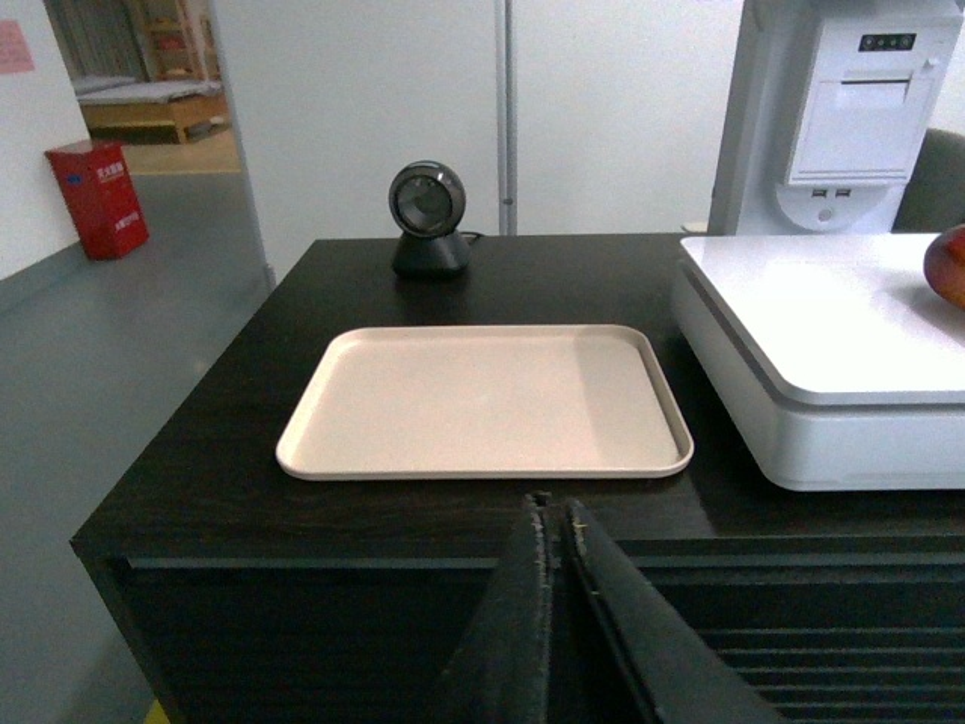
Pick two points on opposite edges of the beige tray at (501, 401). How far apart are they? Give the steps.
Real span ≈ 29.9 cm
Edges: (298, 403), (672, 401)
Span in the image = √((672 - 298)² + (403 - 401)²) = 374 px
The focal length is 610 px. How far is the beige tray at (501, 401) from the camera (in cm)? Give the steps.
Depth = focal length × real span / span in the image = 610 × 29.9 / 374 = 48.8 cm
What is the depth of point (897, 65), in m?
0.548
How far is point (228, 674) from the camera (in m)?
0.443
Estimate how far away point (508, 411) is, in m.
0.496
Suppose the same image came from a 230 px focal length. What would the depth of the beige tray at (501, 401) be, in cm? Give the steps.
Depth = focal length × real span / span in the image = 230 × 29.9 / 374 = 18.4 cm
